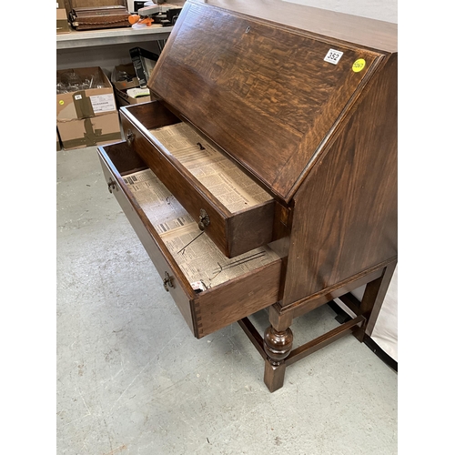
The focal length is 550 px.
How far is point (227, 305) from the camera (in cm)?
137.4
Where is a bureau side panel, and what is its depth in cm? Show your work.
Position in the image: (349, 197)
Endpoints: (309, 295), (395, 55)
Span in the image = √((395 − 309)² + (295 − 55)²) = 255 px
Real span ≈ 62.0 cm
Distance from the camera = focal length × real span ÷ span in the image = 550 × 62.0 ÷ 255 = 133.7 cm
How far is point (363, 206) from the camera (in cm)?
137.5
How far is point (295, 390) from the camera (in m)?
1.768
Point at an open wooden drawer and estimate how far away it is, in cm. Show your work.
Position in the image: (189, 248)
Endpoints: (98, 148), (249, 314)
Span in the image = √((249 − 98)² + (314 − 148)²) = 224 px
Real span ≈ 59.6 cm
Distance from the camera = focal length × real span ÷ span in the image = 550 × 59.6 ÷ 224 = 146.3 cm
